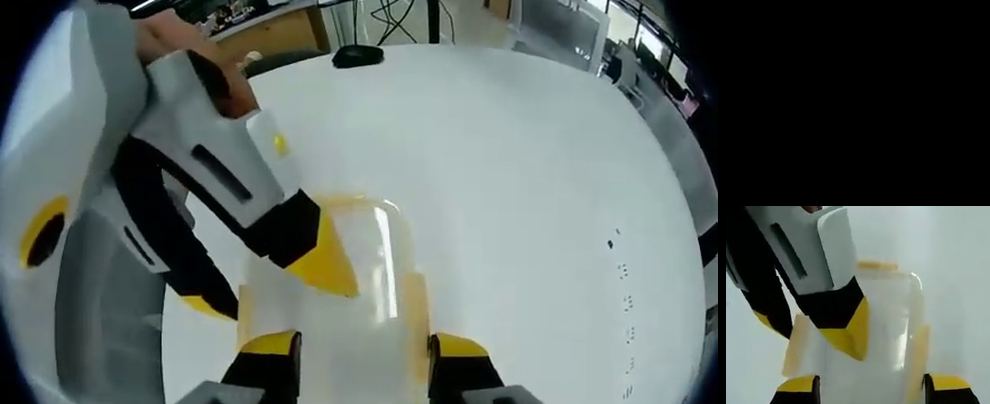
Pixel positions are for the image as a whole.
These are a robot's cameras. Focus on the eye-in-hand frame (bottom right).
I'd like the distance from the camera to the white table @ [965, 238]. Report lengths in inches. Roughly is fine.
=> 9
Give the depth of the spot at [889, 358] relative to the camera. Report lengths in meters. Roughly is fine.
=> 0.19
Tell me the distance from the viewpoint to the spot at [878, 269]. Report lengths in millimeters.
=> 246
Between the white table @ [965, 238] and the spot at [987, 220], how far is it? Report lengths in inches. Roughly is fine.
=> 3
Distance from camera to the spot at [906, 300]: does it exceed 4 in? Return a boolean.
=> True
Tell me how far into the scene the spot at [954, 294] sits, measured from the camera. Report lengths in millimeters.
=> 200
